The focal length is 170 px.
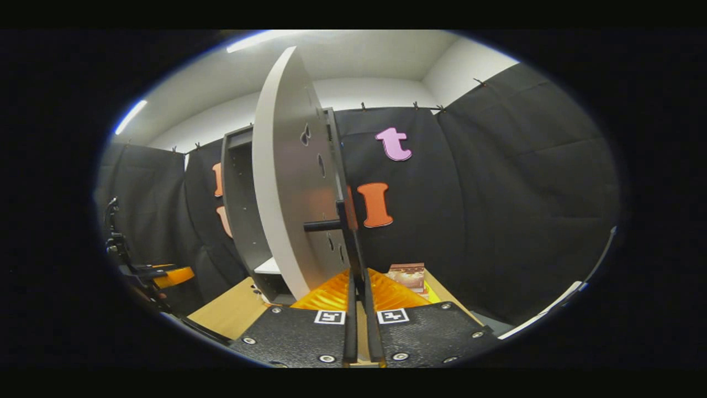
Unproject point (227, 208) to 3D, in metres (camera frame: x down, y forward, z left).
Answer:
(-0.014, 0.425, 0.414)

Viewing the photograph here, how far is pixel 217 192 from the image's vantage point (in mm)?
866

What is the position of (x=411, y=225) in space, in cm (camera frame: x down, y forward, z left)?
(9.2, 97.2, -34.7)

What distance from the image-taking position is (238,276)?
3.199 ft

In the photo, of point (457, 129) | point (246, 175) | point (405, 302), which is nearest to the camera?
point (405, 302)

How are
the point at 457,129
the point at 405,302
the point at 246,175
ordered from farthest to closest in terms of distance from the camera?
1. the point at 457,129
2. the point at 246,175
3. the point at 405,302

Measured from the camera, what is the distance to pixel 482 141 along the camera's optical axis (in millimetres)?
675

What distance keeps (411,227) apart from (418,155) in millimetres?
513

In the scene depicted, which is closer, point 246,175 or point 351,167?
point 246,175

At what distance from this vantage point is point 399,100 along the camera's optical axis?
3.301 ft

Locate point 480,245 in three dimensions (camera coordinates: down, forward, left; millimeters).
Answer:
(243, 821, -826)

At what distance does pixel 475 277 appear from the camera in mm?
834

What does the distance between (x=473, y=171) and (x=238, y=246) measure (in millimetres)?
1274

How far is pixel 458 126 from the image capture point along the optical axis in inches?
31.11

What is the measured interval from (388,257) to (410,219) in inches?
11.95

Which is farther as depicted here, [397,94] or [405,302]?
[397,94]

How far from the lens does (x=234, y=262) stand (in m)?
0.961

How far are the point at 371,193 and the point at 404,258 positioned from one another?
1.678 ft

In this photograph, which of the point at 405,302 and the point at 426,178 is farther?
the point at 426,178

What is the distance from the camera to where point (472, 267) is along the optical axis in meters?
0.869

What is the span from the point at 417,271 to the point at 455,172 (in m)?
0.747

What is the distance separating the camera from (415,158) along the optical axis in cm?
94.2

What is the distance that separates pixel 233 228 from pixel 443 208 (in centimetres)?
108.8
